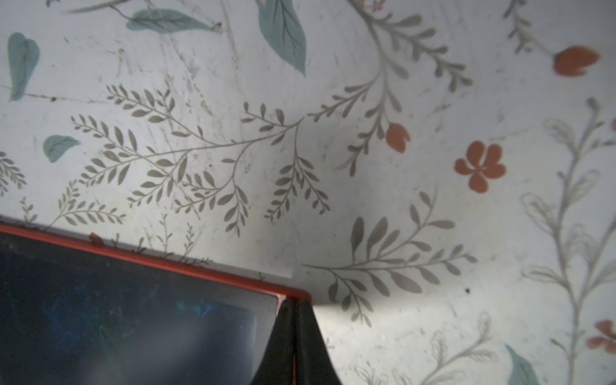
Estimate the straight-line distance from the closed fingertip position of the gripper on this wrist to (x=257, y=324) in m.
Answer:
0.02

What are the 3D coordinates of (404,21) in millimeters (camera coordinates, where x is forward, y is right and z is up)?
(75, 37, 54)

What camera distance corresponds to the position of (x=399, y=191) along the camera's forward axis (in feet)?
0.28

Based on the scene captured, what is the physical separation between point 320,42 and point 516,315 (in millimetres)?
125

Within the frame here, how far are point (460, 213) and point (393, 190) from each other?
2.6cm

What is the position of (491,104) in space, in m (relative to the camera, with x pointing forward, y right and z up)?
(0.075, 0.067, 0.027)

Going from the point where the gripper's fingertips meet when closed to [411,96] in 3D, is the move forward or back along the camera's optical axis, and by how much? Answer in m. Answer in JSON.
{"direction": "back", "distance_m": 0.017}

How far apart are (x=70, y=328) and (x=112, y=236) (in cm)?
6.1

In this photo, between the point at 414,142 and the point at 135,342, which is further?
the point at 135,342

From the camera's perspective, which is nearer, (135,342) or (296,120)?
(296,120)

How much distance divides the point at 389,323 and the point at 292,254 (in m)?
0.05

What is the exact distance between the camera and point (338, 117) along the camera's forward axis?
0.08m

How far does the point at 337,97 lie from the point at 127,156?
0.327ft

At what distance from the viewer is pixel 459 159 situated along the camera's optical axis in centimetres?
8.0

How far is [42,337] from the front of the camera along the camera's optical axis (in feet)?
0.42

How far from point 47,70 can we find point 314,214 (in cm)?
14.0

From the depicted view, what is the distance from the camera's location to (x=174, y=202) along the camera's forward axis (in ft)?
0.34

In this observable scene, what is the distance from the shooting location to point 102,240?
0.372 feet

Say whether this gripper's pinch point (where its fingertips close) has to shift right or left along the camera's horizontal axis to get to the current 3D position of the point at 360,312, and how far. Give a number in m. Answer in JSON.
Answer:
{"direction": "right", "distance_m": 0.027}

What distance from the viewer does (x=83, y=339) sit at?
0.12 metres

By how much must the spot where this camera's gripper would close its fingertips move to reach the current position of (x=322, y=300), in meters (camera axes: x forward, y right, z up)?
(0.003, 0.010, 0.003)

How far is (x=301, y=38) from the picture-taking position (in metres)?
0.08

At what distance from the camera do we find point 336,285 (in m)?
0.10

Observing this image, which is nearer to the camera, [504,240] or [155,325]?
[504,240]

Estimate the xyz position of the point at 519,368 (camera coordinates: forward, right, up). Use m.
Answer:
(0.089, 0.091, -0.069)
